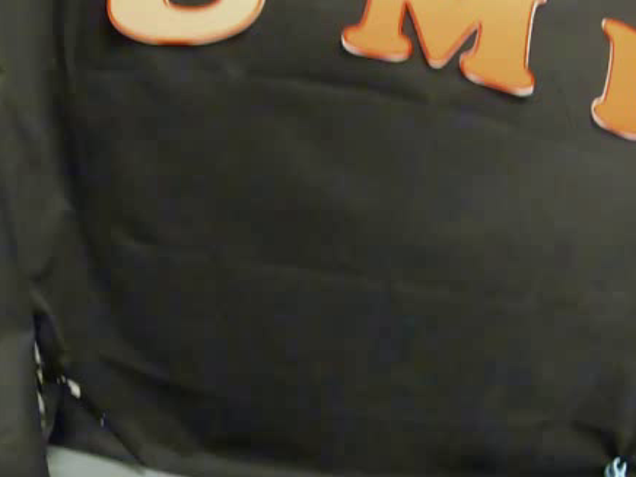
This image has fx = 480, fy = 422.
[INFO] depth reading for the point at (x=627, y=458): 41 in
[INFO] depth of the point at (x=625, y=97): 29 in
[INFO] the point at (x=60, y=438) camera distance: 34 in
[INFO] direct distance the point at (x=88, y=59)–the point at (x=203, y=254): 19 in
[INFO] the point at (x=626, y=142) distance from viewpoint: 30 in
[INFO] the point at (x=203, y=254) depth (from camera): 34 in
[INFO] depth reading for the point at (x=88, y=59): 29 in
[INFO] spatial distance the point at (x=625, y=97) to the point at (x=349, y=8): 22 in
